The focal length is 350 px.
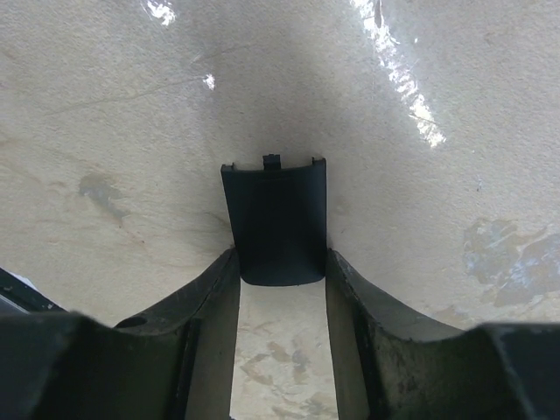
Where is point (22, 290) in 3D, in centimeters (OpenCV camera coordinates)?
(-13.8, 3.9, 17.7)

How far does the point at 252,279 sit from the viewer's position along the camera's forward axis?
0.150 metres

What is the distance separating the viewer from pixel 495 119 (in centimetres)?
11.8

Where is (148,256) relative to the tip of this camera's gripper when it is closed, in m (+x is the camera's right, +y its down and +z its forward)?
(-0.060, 0.000, 0.002)

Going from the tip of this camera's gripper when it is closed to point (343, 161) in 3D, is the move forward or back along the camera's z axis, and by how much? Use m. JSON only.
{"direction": "back", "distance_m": 0.023}

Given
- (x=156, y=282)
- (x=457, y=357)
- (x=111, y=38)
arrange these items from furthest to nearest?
(x=156, y=282) → (x=111, y=38) → (x=457, y=357)

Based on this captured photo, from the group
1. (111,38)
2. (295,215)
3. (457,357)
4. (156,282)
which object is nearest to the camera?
(457,357)

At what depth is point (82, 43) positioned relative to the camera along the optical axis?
0.106 meters

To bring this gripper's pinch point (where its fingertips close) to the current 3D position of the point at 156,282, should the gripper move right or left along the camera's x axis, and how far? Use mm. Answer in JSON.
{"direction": "left", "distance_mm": 59}

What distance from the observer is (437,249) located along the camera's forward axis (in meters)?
0.149

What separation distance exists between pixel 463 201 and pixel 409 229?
0.077 ft

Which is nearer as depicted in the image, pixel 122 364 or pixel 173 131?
pixel 122 364

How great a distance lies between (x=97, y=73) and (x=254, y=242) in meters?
0.080

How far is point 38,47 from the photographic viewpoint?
106 mm

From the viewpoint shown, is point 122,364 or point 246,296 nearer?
point 122,364

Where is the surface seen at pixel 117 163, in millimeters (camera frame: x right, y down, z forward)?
(-63, -19, 127)

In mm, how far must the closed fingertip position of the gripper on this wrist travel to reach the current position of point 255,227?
22

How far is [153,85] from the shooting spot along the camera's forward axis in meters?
0.112

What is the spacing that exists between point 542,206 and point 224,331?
0.431 feet

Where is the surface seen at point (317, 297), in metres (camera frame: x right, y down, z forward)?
(0.014, 0.039, 0.164)

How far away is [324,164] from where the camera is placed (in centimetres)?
12.5

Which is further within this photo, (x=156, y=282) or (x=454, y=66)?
(x=156, y=282)

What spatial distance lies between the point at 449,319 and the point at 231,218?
0.122m

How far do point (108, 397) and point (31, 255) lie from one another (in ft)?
0.467

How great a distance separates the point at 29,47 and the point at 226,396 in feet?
0.404

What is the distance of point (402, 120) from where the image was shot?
0.389ft

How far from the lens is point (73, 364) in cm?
3.5
